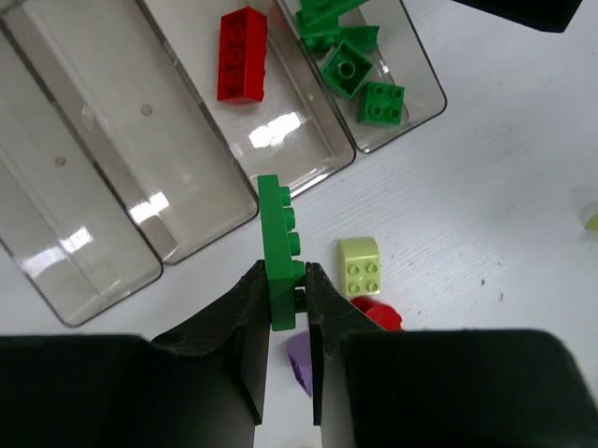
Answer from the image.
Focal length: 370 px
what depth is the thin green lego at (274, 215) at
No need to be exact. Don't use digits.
fifteen centimetres
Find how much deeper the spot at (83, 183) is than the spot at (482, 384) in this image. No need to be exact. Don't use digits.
twenty-six centimetres
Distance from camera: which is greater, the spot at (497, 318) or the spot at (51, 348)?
the spot at (497, 318)
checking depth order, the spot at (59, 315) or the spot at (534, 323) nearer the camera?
the spot at (59, 315)
